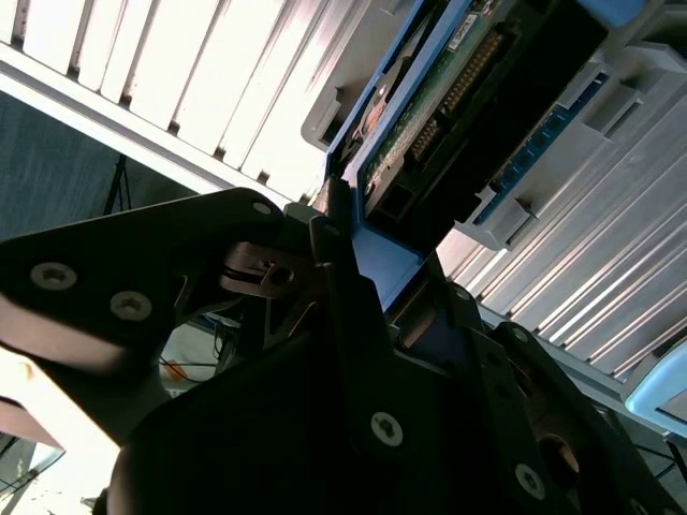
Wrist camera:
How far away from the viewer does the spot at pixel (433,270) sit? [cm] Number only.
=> 13.5
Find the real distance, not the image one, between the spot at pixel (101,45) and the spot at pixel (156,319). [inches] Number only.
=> 12.6
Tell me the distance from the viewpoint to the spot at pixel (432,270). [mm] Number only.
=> 135
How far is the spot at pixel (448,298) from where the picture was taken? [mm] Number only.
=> 120
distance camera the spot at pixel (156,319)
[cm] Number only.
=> 7.0
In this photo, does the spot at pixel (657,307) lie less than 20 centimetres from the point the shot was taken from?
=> no
